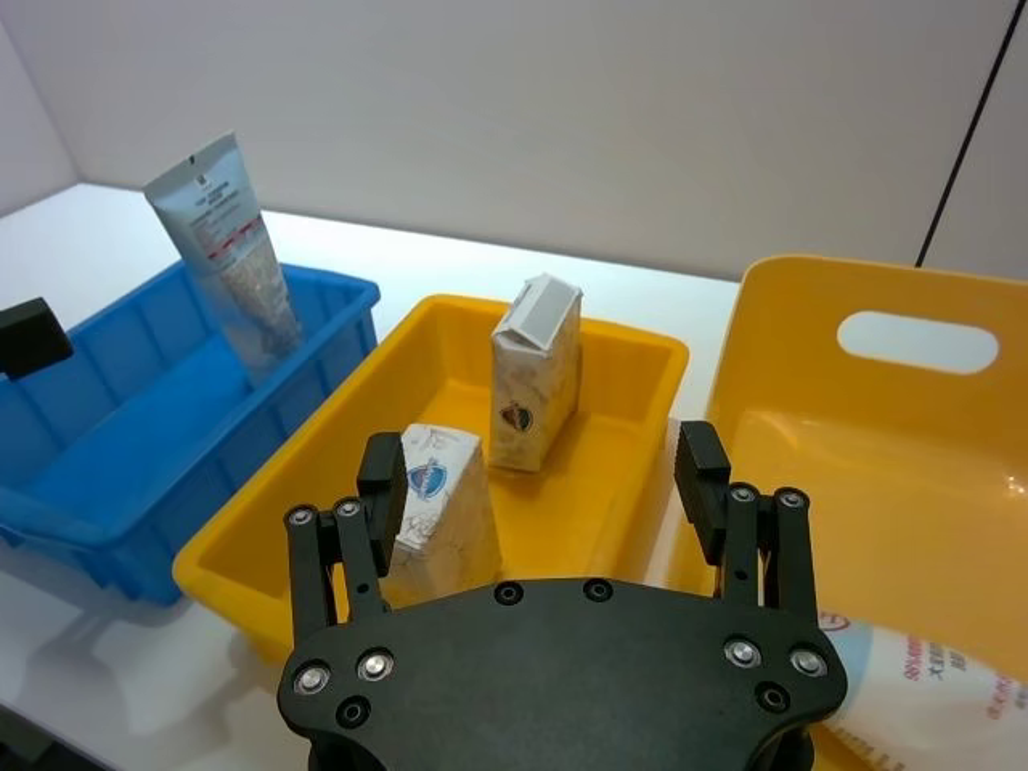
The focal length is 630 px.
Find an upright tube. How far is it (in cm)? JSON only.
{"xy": [225, 243], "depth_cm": 35.1}
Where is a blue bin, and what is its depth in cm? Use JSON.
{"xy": [98, 434], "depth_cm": 44.1}
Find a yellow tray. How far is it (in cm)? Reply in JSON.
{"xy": [627, 394], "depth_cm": 40.4}
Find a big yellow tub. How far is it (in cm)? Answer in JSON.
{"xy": [778, 370], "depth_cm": 39.9}
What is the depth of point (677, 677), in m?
0.10
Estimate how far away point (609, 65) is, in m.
0.47
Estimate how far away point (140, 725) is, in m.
0.29
